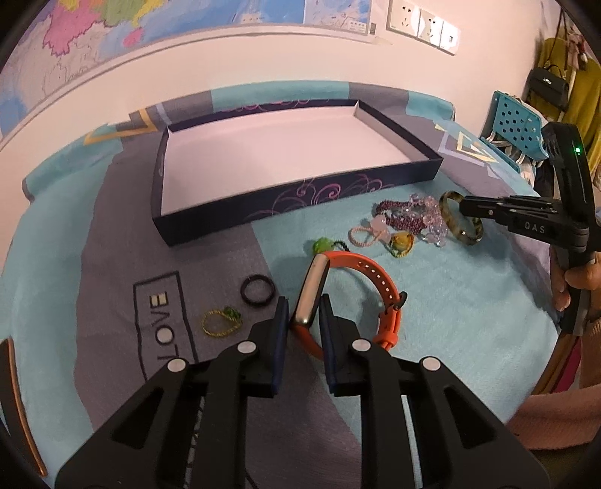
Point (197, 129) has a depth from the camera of 10 inches.
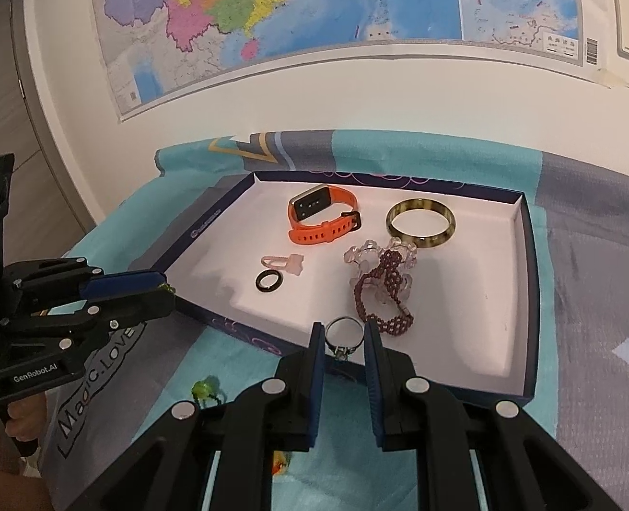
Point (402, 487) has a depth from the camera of 4 inches.
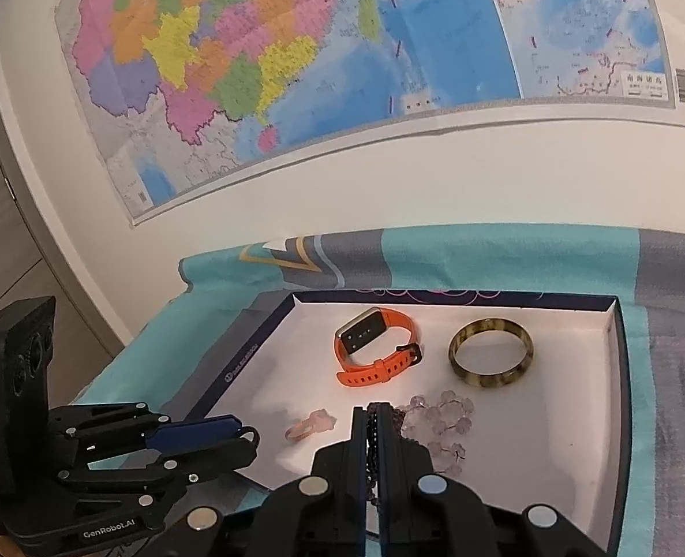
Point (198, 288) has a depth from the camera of 24 inches.
